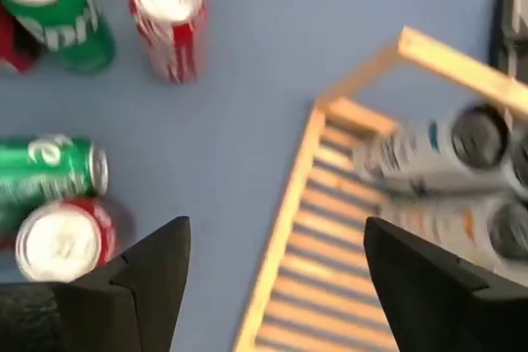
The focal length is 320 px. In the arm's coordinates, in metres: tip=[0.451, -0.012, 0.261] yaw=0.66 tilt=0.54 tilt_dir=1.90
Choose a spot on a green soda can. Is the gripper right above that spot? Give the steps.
Green soda can: pixel (9, 172)
Where the gripper would land: (214, 228)
Offset right in the picture ~ -0.174 m
Offset up in the picture ~ 0.043 m
Picture right, in the arm's axes = (cos(yaw), sin(yaw)) = (cos(0.66), sin(0.66)) = (0.790, 0.613)
Picture up, in the arm's axes = (-sin(yaw), cos(yaw)) = (-0.613, 0.790)
Move = offset right * picture right + offset up * picture up = -0.174 * (0.790, 0.613) + 0.043 * (-0.613, 0.790) = (-0.164, -0.073) m
New position = tip + move = (0.451, -0.012) + (-0.164, -0.073) = (0.287, -0.085) m
Distance to move = sqrt((-0.164)**2 + (-0.073)**2) = 0.180 m
Lined up (within 0.02 m)? 0.180 >= 0.02, so no
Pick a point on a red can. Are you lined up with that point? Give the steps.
Red can: pixel (170, 20)
Where the gripper would land: (214, 228)
Offset right in the picture ~ -0.049 m
Offset up in the picture ~ 0.157 m
Picture right, in the arm's axes = (cos(yaw), sin(yaw)) = (cos(0.66), sin(0.66)) = (0.790, 0.613)
Picture up, in the arm's axes = (-sin(yaw), cos(yaw)) = (-0.613, 0.790)
Move = offset right * picture right + offset up * picture up = -0.049 * (0.790, 0.613) + 0.157 * (-0.613, 0.790) = (-0.135, 0.094) m
New position = tip + move = (0.451, -0.012) + (-0.135, 0.094) = (0.316, 0.082) m
Distance to move = sqrt((-0.135)**2 + 0.094**2) = 0.165 m
Lined up (within 0.02 m)? 0.165 >= 0.02, so no
